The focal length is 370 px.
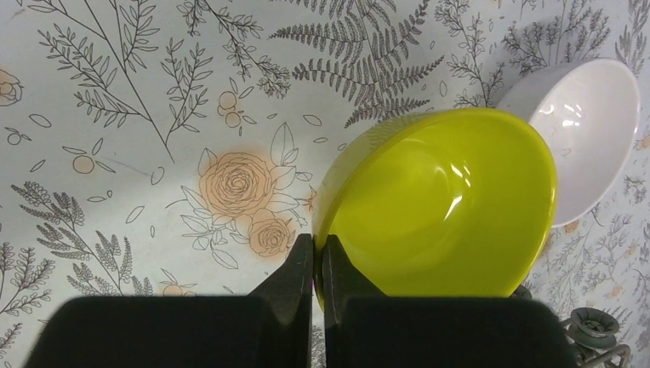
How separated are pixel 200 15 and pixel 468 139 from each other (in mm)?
139

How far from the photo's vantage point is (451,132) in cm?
16.6

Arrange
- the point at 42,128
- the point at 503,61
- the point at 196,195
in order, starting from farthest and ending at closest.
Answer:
the point at 503,61, the point at 196,195, the point at 42,128

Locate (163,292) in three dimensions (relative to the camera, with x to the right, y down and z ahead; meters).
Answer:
(-0.097, 0.065, 0.217)

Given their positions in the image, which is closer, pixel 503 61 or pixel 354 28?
pixel 354 28

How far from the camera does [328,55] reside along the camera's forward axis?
0.676 ft

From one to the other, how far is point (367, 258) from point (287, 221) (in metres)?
0.07

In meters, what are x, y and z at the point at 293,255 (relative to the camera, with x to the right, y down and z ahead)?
(-0.010, 0.023, 0.114)

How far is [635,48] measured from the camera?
0.30 meters

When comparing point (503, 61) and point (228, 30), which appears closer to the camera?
point (228, 30)

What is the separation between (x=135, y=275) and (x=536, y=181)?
21.3cm

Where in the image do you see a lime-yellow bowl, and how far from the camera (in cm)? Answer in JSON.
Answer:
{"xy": [441, 204], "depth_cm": 19.1}

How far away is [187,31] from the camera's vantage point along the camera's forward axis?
0.18m

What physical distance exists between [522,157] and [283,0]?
138 millimetres

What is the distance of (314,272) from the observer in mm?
99

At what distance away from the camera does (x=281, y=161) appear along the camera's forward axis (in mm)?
217

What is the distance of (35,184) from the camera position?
0.17 m

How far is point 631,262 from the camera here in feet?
1.38
